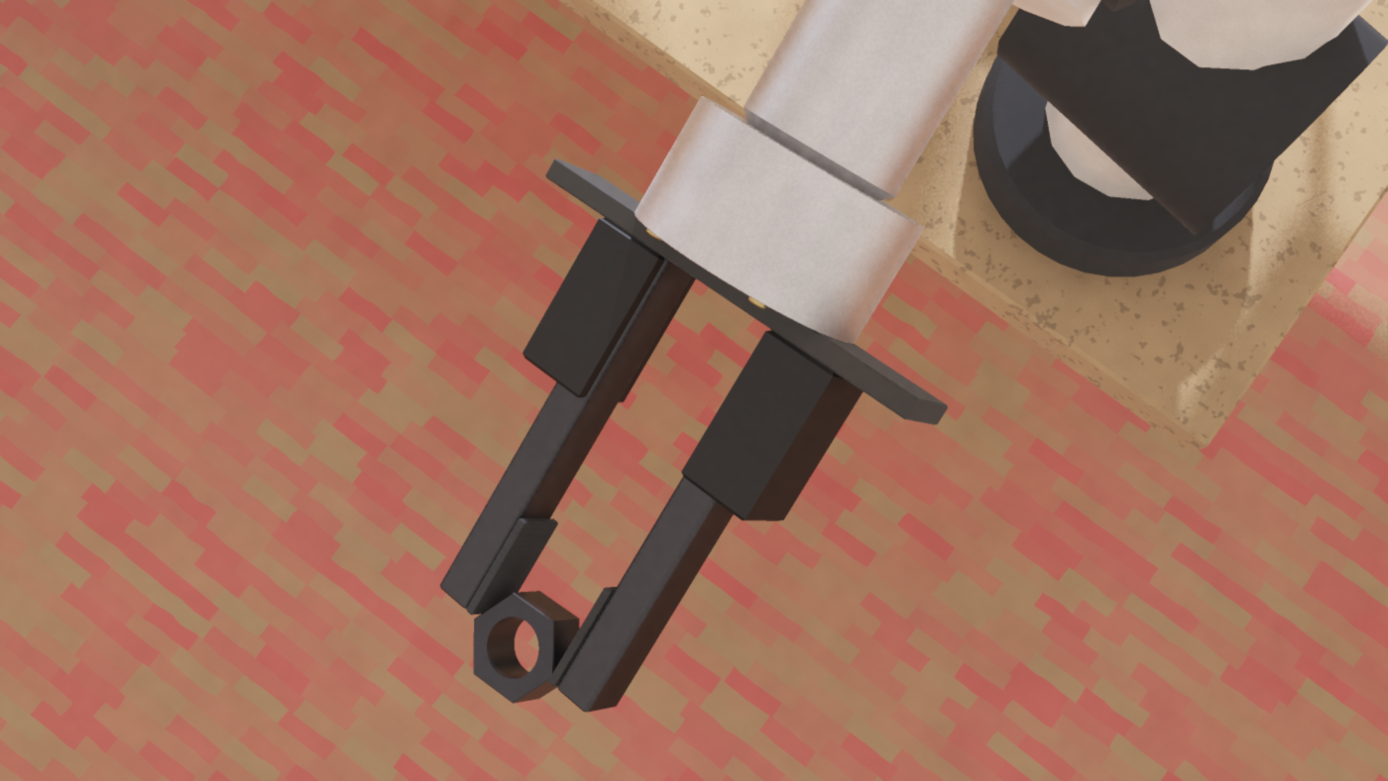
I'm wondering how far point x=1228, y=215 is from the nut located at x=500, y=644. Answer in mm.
446 mm
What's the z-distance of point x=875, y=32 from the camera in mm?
378 mm
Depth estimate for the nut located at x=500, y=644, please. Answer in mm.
437 mm
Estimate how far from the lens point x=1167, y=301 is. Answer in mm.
760 mm
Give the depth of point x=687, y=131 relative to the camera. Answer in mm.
396 mm
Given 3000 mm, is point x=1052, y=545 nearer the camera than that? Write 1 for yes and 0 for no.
1
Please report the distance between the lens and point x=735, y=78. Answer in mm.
780 mm
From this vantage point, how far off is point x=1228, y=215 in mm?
731 mm
